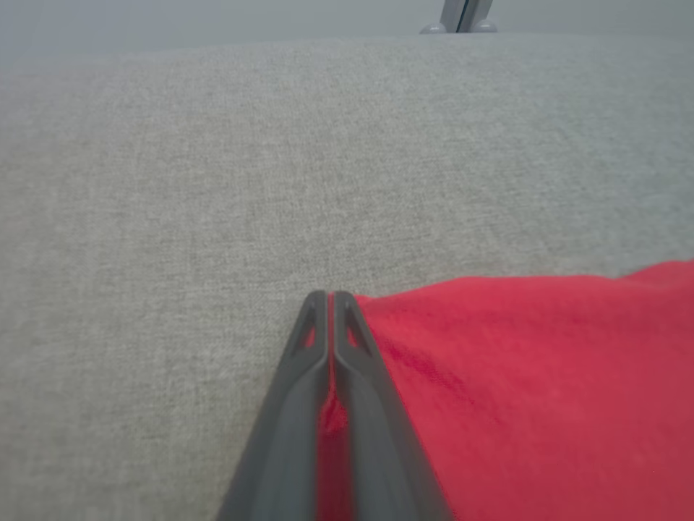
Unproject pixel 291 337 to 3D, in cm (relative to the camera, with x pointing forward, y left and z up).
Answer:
(8.5, 1.3, -1.9)

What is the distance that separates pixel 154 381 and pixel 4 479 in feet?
0.11

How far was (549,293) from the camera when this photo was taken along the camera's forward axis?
3.90 inches

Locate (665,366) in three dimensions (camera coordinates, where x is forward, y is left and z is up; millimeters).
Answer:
(90, -83, -28)

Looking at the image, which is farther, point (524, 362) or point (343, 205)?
point (343, 205)

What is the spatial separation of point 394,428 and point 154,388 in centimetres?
5.6

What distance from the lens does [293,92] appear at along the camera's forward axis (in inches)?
6.01

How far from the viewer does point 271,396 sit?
0.07 m

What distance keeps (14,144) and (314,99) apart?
4.56 inches

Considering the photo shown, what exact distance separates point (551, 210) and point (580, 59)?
126 mm

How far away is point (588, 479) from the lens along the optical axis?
76 mm

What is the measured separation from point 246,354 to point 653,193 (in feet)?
0.49

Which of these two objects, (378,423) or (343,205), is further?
(343,205)

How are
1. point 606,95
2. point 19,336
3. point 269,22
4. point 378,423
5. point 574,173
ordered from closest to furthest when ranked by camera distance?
point 378,423, point 19,336, point 574,173, point 606,95, point 269,22

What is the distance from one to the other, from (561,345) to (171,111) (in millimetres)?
158

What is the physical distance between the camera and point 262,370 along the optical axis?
8.3cm

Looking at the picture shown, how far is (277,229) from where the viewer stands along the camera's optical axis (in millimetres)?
108

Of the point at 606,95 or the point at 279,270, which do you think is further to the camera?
the point at 606,95

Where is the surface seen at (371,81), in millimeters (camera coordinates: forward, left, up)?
(161, -11, 79)

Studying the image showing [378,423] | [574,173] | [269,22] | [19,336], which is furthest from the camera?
[269,22]

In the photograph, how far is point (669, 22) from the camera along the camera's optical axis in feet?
1.68

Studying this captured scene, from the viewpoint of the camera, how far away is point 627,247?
11.3cm

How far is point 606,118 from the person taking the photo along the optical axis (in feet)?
0.51
